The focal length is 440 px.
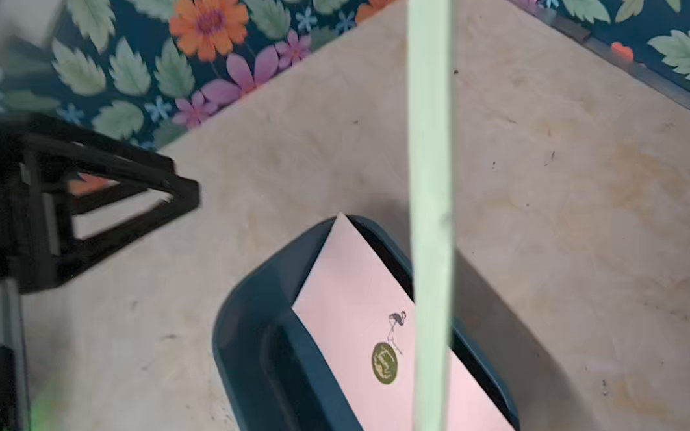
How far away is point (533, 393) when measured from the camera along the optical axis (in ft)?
1.076

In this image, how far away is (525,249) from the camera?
0.393 m

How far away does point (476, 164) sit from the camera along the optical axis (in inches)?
18.30

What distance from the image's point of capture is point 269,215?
20.42 inches

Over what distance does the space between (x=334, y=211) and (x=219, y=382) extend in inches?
7.67

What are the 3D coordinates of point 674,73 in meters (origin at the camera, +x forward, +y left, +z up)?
(0.438, -0.364, 0.147)

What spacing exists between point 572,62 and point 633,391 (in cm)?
36.5

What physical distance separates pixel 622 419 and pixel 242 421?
0.277 metres

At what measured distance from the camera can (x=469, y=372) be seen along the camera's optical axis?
0.959ft

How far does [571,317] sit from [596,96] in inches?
10.07

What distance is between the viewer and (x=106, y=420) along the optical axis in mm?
447

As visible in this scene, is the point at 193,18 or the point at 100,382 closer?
the point at 100,382

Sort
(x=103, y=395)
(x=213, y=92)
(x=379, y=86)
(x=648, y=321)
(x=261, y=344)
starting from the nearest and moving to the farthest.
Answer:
(x=648, y=321), (x=261, y=344), (x=103, y=395), (x=379, y=86), (x=213, y=92)

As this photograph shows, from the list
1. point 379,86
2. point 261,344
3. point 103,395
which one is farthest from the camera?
point 379,86

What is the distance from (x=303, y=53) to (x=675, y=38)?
19.86 inches

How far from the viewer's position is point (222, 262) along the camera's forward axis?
50.6cm

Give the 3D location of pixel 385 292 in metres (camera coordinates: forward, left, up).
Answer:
(0.330, -0.034, -0.054)

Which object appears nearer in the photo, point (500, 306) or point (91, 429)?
point (500, 306)

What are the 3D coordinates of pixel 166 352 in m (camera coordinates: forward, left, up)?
(0.465, 0.174, -0.129)

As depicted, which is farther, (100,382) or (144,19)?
(144,19)

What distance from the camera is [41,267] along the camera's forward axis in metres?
0.214

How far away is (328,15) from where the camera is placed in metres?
0.689

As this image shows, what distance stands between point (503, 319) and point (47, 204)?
1.063 ft
